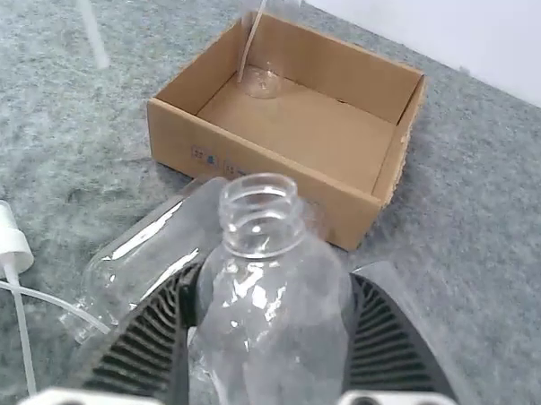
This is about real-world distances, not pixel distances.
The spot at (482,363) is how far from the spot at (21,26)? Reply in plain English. Approximately 0.45 meters.
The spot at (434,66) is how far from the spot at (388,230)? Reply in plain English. Approximately 0.23 meters.
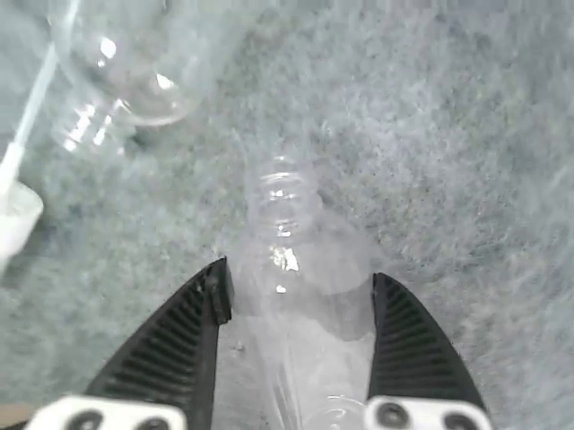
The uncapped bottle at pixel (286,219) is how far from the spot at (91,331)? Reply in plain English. Approximately 0.09 meters.
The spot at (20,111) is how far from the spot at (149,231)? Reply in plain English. Approximately 0.06 meters.
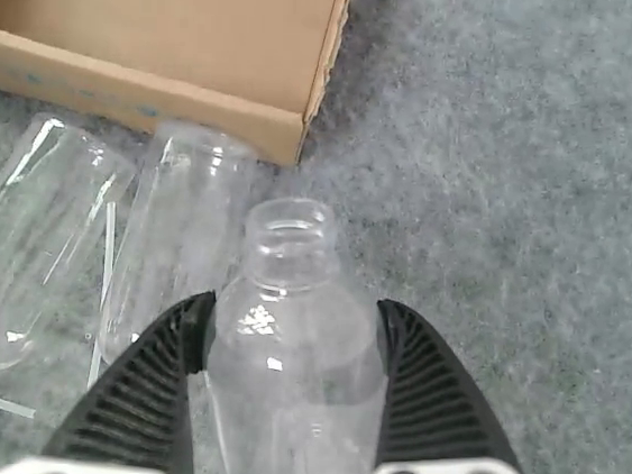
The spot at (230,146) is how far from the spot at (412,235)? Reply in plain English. Approximately 0.09 meters.
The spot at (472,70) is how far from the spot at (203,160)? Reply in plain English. Approximately 0.13 meters.
